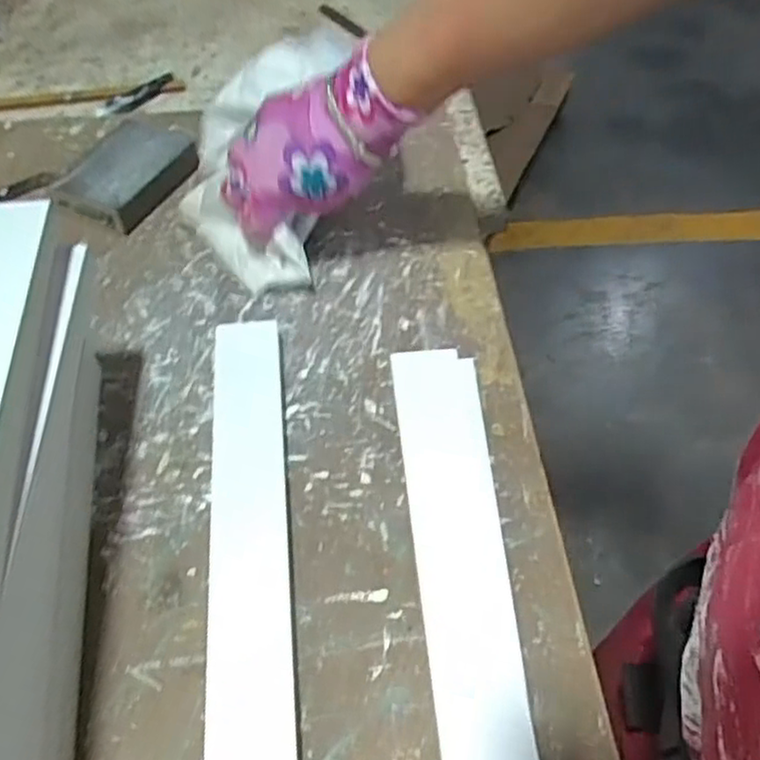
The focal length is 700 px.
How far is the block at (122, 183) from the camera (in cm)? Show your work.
Endpoints: (84, 215), (176, 128)
Real size ≈ 10.0 cm
Apparent size = √((176 − 84)² + (215 − 128)²) = 127 px
Distance from the camera = focal length × real size ÷ apparent size = 700 × 10.0 ÷ 127 = 55.1 cm
